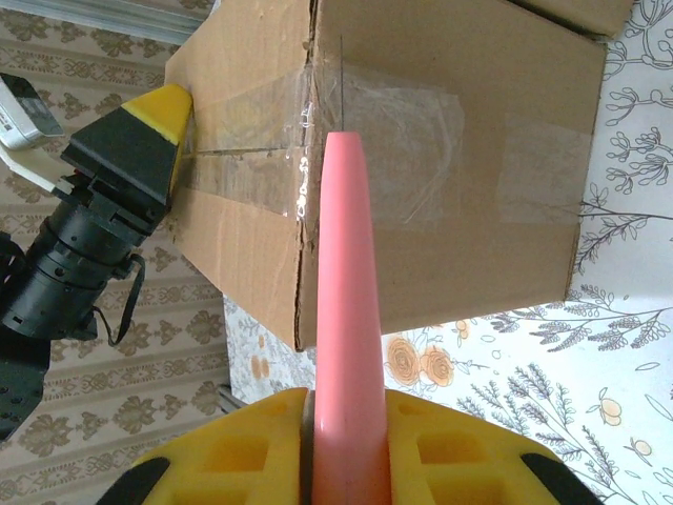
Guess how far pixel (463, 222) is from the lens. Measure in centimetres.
About 16.9cm.
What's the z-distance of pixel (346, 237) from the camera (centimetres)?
About 7.7cm.
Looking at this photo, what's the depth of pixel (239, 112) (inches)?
About 6.9in.
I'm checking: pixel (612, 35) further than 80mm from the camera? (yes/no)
Yes.
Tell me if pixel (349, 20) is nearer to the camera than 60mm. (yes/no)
No.
